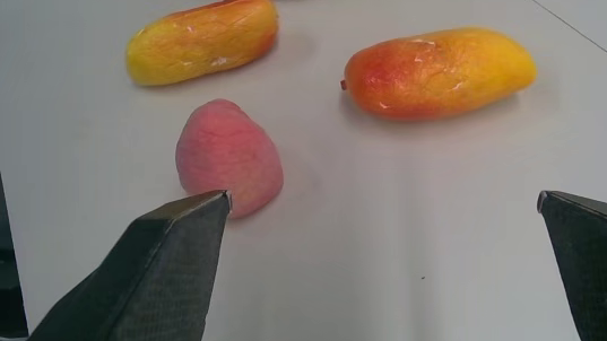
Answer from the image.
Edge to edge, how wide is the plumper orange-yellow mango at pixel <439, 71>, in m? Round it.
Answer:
0.05 m
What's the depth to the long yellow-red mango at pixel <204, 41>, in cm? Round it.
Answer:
30 cm
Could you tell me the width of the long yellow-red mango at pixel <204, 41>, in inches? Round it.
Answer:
2 in
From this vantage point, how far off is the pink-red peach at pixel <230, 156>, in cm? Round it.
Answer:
24 cm
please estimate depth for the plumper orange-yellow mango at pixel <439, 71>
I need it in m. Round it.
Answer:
0.25 m
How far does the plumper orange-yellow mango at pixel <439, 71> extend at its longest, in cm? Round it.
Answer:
11 cm
